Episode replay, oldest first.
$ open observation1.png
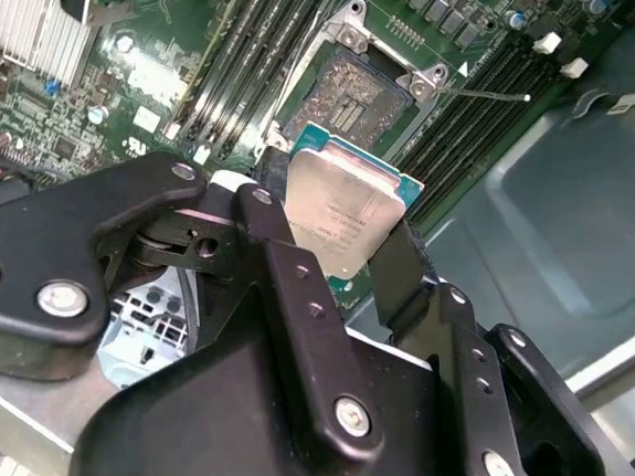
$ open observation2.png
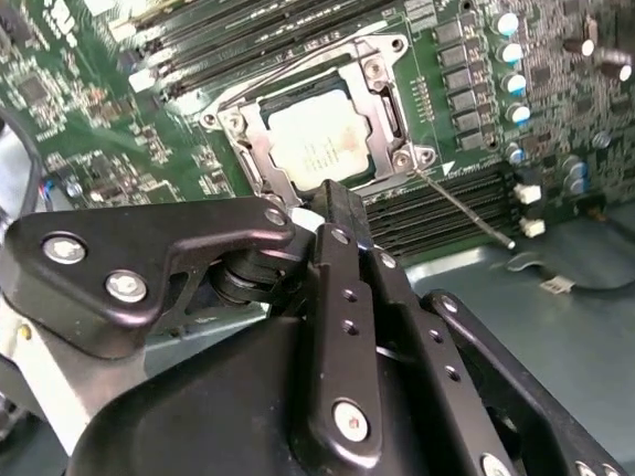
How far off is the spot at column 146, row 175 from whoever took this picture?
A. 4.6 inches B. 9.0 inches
B.
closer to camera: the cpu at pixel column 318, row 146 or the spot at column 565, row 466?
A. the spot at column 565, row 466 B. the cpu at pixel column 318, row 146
A.
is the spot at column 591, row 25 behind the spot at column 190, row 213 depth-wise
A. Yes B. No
A.
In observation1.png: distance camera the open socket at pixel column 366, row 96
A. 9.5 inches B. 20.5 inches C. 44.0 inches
A.
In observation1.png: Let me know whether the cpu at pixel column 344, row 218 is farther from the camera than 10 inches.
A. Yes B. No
B.
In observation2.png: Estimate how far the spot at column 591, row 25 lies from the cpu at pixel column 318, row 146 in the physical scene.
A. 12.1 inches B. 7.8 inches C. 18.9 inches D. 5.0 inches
D.
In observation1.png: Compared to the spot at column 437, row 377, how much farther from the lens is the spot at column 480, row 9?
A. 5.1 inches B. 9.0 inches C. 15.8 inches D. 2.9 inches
A.
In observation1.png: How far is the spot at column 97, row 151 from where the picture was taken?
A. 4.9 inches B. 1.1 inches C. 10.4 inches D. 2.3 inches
C.
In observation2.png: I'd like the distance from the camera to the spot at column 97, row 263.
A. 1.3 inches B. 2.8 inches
B.
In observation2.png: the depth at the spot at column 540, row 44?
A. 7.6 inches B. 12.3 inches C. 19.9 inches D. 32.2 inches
A.
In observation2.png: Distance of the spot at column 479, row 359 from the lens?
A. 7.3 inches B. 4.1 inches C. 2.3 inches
B.
